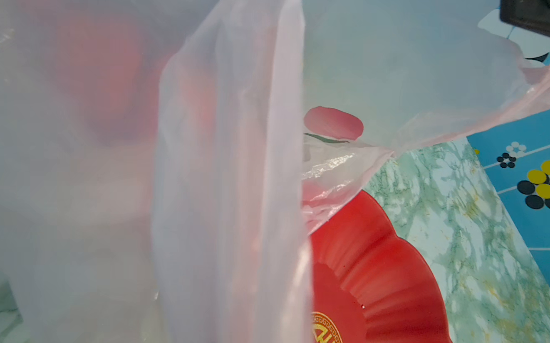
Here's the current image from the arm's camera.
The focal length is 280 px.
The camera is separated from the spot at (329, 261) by 12.0 inches.
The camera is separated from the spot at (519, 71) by 6.0 inches.
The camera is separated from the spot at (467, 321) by 16.4 inches.
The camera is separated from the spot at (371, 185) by 15.5 inches.
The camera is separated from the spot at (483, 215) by 22.3 inches.
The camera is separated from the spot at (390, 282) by 12.5 inches.
